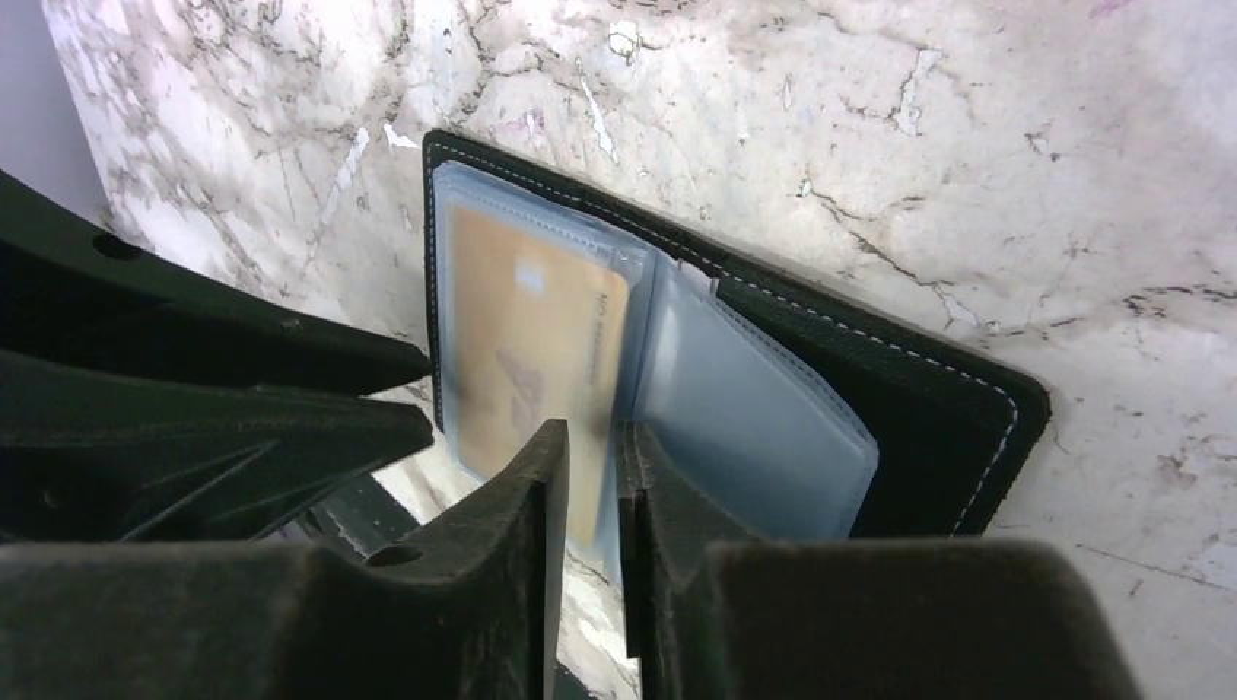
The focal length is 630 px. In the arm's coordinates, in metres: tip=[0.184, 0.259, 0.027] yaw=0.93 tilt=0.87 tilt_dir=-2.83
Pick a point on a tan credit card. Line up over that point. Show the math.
Tan credit card: at (538, 320)
Going straight down, the gripper lands at: (605, 426)
Error right in the picture ~ -0.020 m
Error up in the picture ~ 0.022 m
Picture right, in the arm's axes = (cos(yaw), sin(yaw)) = (cos(0.93), sin(0.93)) = (0.598, 0.802)
Picture up, in the arm's axes = (-sin(yaw), cos(yaw)) = (-0.802, 0.598)
Move = error right * picture right + error up * picture up = -0.020 * (0.598, 0.802) + 0.022 * (-0.802, 0.598) = (-0.030, -0.003) m
Target = tip + move = (0.184, 0.259) + (-0.030, -0.003) = (0.154, 0.256) m
Distance to move = sqrt((-0.030)**2 + (-0.003)**2) = 0.030 m
Lined up before the move (within 0.02 m)? 0.030 >= 0.02, so no
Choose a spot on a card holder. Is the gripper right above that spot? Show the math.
Card holder: at (951, 411)
Going straight down, the gripper lands at: (605, 426)
Error right in the picture ~ 0.070 m
Error up in the picture ~ 0.028 m
Picture right, in the arm's axes = (cos(yaw), sin(yaw)) = (cos(0.93), sin(0.93)) = (0.598, 0.802)
Picture up, in the arm's axes = (-sin(yaw), cos(yaw)) = (-0.802, 0.598)
Move = error right * picture right + error up * picture up = 0.070 * (0.598, 0.802) + 0.028 * (-0.802, 0.598) = (0.019, 0.073) m
Target = tip + move = (0.184, 0.259) + (0.019, 0.073) = (0.203, 0.332) m
Distance to move = sqrt(0.019**2 + 0.073**2) = 0.075 m
Lined up (within 0.02 m)? 0.075 >= 0.02, so no
